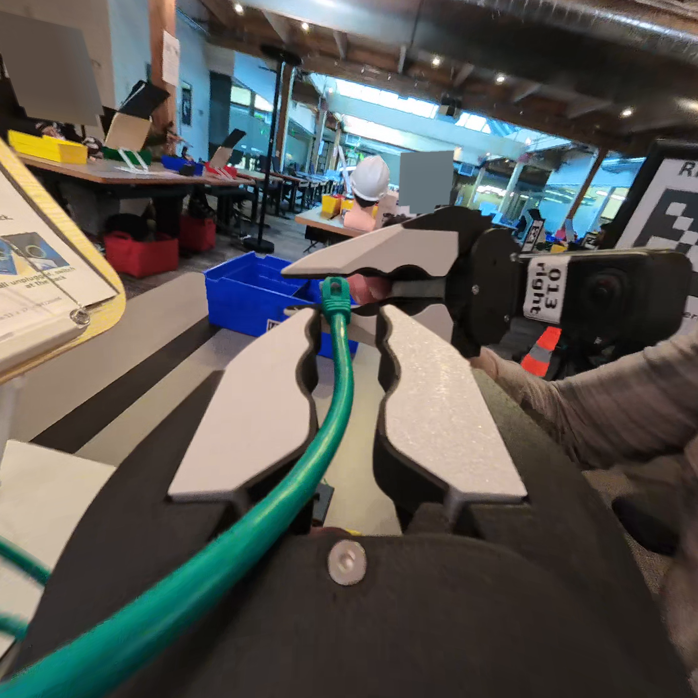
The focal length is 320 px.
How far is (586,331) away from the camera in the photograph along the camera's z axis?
0.571 feet

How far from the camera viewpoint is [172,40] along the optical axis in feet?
11.032

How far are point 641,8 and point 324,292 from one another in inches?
177.64

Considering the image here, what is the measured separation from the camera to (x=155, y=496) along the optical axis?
63 mm

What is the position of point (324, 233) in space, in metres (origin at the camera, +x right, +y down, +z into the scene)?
(-0.142, -0.683, 1.866)

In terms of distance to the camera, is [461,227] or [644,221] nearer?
[461,227]

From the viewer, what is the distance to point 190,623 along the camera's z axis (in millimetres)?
45

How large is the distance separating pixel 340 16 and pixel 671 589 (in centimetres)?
481.4

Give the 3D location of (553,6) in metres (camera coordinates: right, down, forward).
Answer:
(1.767, -2.959, 2.678)

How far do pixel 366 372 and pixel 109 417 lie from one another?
38.0 cm

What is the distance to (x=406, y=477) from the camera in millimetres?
69

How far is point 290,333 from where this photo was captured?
10.8 centimetres

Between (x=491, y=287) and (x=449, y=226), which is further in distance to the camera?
(x=491, y=287)

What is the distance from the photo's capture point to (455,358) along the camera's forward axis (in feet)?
0.318

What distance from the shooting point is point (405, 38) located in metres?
3.333

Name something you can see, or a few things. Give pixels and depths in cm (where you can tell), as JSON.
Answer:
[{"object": "green cord", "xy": [339, 390]}, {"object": "blue bin", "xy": [251, 294], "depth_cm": 55.5}]

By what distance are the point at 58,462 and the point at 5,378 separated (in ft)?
0.544

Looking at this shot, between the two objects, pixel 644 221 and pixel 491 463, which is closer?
pixel 491 463
